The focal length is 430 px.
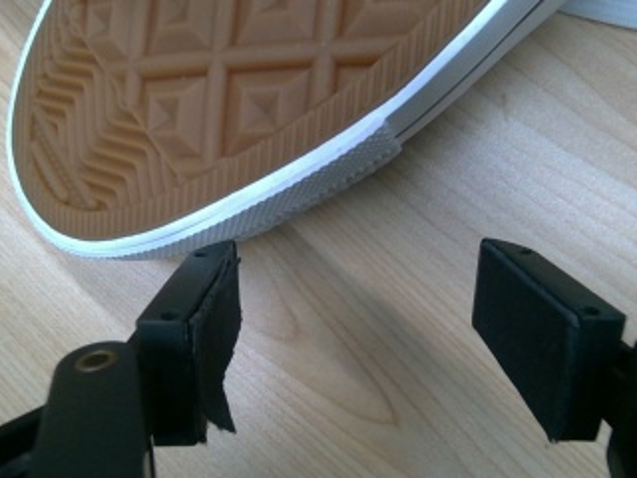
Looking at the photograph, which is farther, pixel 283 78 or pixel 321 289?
pixel 321 289

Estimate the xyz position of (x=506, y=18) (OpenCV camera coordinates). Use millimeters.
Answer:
(36, -42, 83)

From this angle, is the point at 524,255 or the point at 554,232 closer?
the point at 524,255

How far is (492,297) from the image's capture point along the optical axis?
9.2 cm

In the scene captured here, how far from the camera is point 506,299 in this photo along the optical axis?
8.7 centimetres

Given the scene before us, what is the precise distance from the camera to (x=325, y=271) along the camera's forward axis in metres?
0.14

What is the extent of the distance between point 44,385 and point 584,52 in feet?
0.68

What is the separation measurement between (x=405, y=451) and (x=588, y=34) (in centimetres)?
14.7

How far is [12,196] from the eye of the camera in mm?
149

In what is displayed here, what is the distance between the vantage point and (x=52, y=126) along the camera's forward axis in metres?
0.11

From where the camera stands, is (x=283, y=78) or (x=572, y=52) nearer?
(x=283, y=78)

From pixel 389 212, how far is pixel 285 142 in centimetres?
6.1

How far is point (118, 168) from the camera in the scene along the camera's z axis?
0.340 feet

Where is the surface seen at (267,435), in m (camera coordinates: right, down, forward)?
(-0.016, 0.061, 0.133)

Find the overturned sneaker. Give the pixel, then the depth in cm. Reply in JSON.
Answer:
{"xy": [241, 110], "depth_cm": 9.2}

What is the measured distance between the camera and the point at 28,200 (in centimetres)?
11.8

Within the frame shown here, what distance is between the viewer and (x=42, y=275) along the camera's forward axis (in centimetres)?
14.5

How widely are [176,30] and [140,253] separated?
0.171ft
